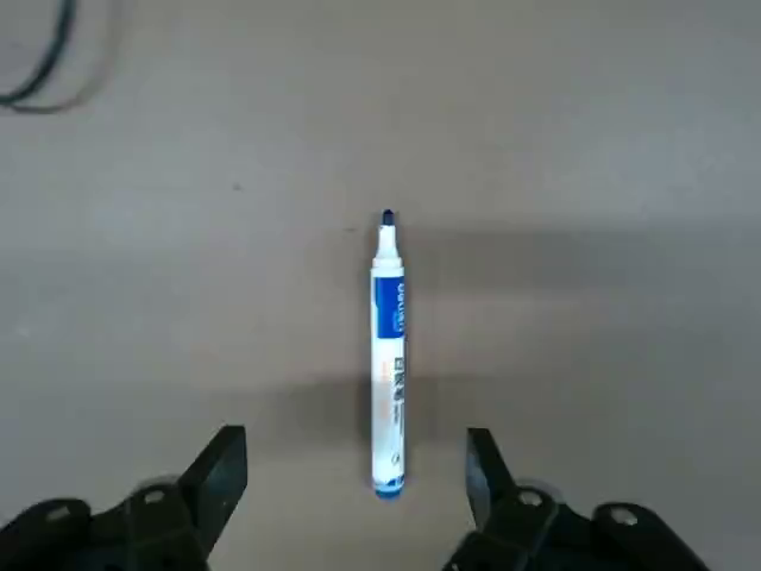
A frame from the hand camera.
Q: does the marker at (387, 274) fall within 6 inches of gripper tips
1: Yes 2: No
A: 1: Yes
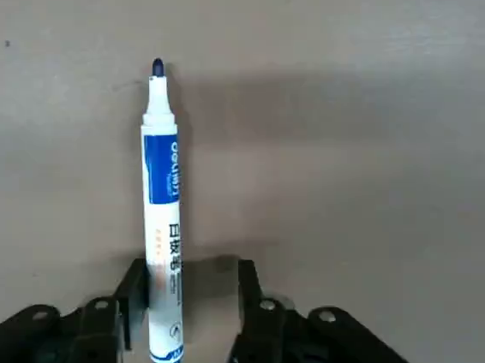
Q: does the marker at (158, 129) fall within 1 inch of gripper tips
1: Yes 2: No
A: 2: No
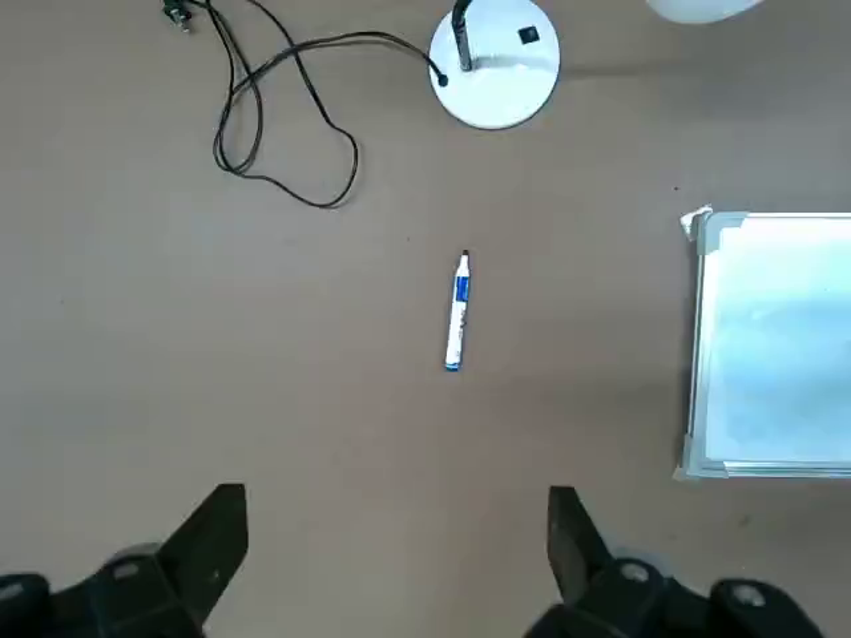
Q: does the marker at (462, 275) fall within 30 inches of gripper tips
1: Yes 2: No
A: 1: Yes
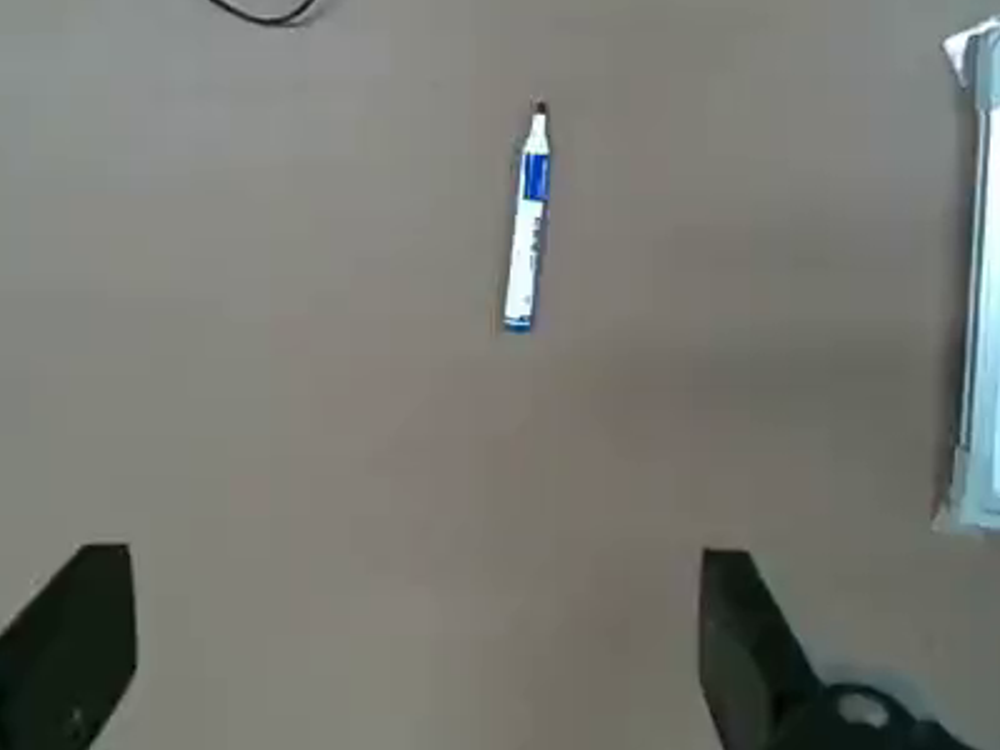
Q: does the marker at (533, 158) fall within 7.1 inches of gripper tips
1: Yes 2: No
A: 2: No
